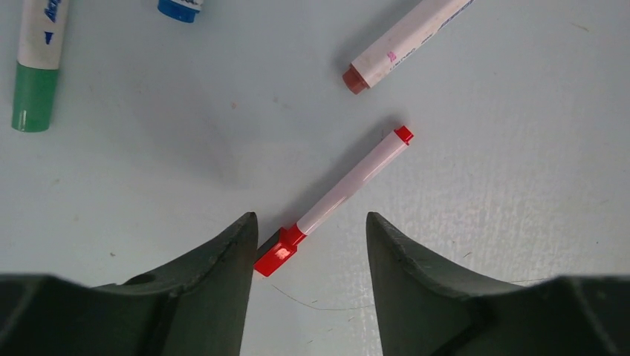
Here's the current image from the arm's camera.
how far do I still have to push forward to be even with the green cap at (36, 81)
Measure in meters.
about 0.031 meters
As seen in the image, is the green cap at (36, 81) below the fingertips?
no
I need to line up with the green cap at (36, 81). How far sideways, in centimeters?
11.1 centimeters to the left
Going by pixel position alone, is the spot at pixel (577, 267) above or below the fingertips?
below
